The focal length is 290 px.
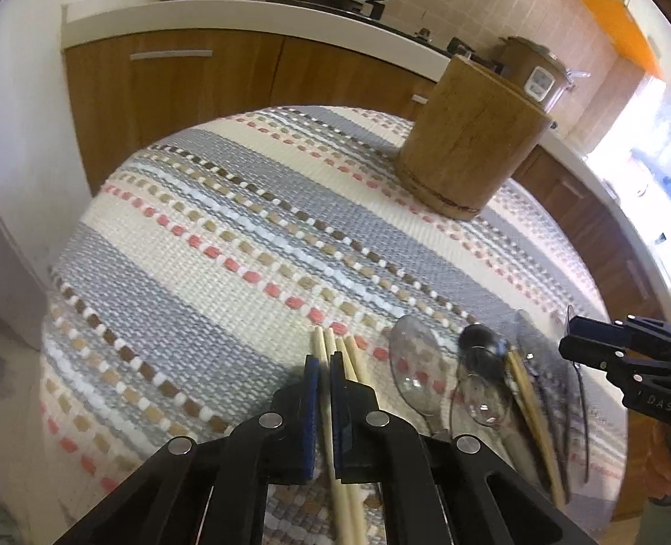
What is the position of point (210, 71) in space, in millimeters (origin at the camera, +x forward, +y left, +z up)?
(352, 194, 326)

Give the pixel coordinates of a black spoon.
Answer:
(482, 345)

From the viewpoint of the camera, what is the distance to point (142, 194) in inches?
6.04

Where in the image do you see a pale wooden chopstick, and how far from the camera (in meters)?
[319, 345], 0.133 meters

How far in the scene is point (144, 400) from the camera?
9.5cm

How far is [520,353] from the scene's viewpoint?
0.588 feet

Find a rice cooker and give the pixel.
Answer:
(534,69)

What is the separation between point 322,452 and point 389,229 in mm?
149

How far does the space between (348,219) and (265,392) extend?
0.124 meters

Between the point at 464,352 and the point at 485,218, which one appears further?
the point at 485,218

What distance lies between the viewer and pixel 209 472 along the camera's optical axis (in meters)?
0.056

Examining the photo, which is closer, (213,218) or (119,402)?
(119,402)

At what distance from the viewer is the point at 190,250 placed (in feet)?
0.471

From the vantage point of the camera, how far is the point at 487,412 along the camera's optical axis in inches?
5.67

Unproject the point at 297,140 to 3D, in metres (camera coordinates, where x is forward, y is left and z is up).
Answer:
(0.232, 0.032, 0.114)

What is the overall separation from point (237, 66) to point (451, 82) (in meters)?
0.355

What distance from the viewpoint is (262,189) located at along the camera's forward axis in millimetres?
186

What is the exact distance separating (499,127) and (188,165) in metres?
0.220

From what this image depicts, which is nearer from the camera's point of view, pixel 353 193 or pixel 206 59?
pixel 353 193

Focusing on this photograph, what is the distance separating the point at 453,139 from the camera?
0.615 ft

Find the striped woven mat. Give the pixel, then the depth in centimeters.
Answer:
[213,244], 15.0 centimeters
